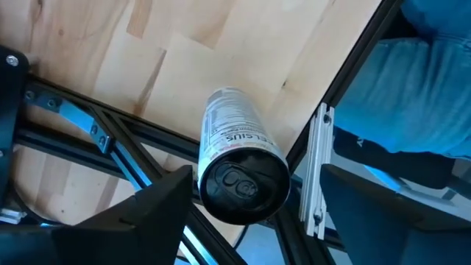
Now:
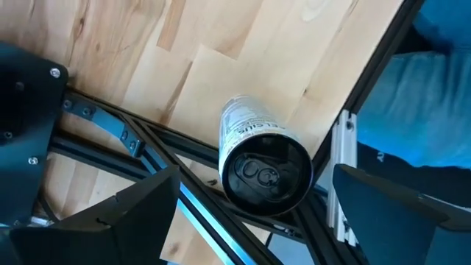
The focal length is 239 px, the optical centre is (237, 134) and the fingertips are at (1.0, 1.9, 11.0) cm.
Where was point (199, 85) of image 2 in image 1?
[175, 76]
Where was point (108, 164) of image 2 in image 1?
[81, 157]
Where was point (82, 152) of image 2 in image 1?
[51, 144]
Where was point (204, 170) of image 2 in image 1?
[181, 162]
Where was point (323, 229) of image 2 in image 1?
[295, 224]
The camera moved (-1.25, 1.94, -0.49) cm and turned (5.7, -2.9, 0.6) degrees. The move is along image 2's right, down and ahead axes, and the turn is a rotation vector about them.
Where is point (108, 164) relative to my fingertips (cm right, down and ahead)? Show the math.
Same point in image 1: (81, 157)
Lens distortion: small
With the camera's turn undone = (81, 157) rotated by (-5.7, 2.9, -0.6) degrees = (96, 182)
Shift in y = 182 − 164 = 18 px
Pixels from centre = 182 − 134 = 48 px
Depth = (focal length × move down − pixels from centre × move ahead) / shift = (239 × 1.94 − 48 × (-0.49)) / 18 = (463.66 − (-23.52)) / 18 = 487.18 / 18 = 27.1 cm
Right of the camera = (x − centre x) × depth / focal length = (108 − 237) × 27.1 / 239 = -14.6 cm
Down from the camera = (y − centre y) × depth / focal length = (164 − 134) × 27.1 / 239 = 3.4 cm
Offset = (right, down, depth) − fingertips = (-14.6, 3.4, 27.1) − (1.0, 1.9, 11.0) = (-15.6, 1.5, 16.1) cm
Would closing now pinch that exact spot? no
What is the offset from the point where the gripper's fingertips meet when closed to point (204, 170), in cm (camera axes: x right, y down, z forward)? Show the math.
Same point in image 1: (181, 162)
Lens distortion: small
With the camera's turn undone = (181, 162) rotated by (-5.7, 2.9, -0.6) degrees = (193, 187)
Shift in y = 187 − 170 = 17 px
Pixels from centre = 187 − 134 = 53 px
Depth = (focal length × move down − pixels from centre × move ahead) / shift = (239 × 1.94 − 53 × (-0.49)) / 17 = (463.66 − (-25.97)) / 17 = 489.63 / 17 = 28.8 cm
Right of the camera = (x − centre x) × depth / focal length = (204 − 237) × 28.8 / 239 = -4.0 cm
Down from the camera = (y − centre y) × depth / focal length = (170 − 134) × 28.8 / 239 = 4.3 cm
Offset = (right, down, depth) − fingertips = (-4.0, 4.3, 28.8) − (1.0, 1.9, 11.0) = (-5.0, 2.4, 17.8) cm
Would closing now pinch that exact spot? no
